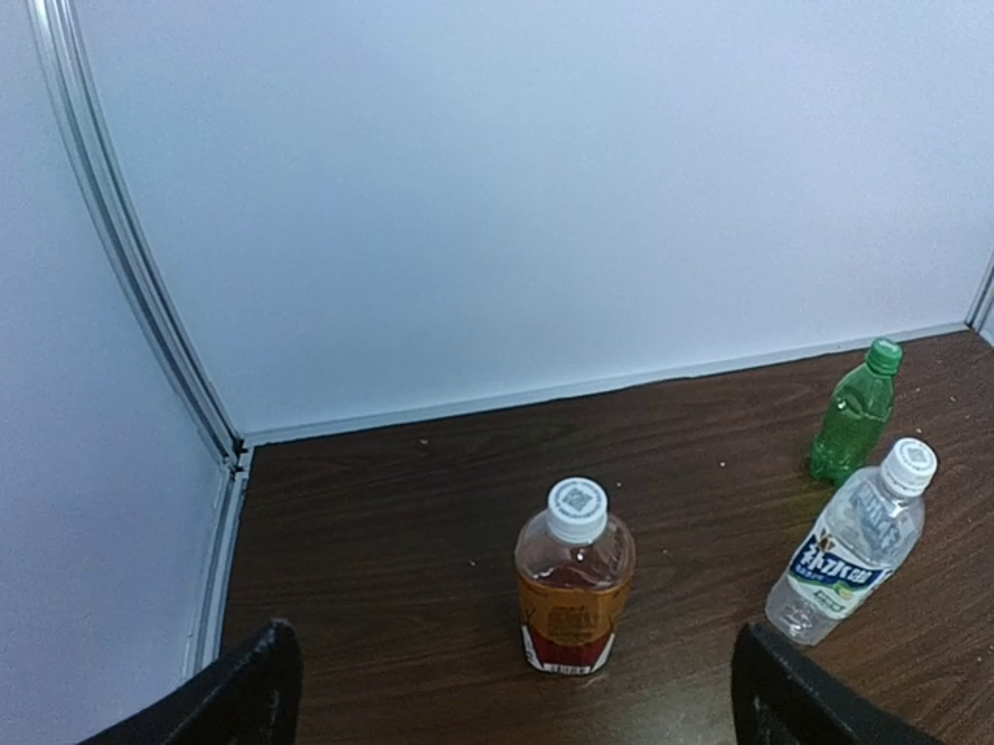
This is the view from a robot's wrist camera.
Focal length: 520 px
TCP advance needed to reach the white cap at pixel (578, 500) - 147 mm
sideways move to the small green bottle at pixel (861, 407) - 307 mm to the right
end effector lateral offset to the white cap at pixel (578, 500) - 31 mm to the right
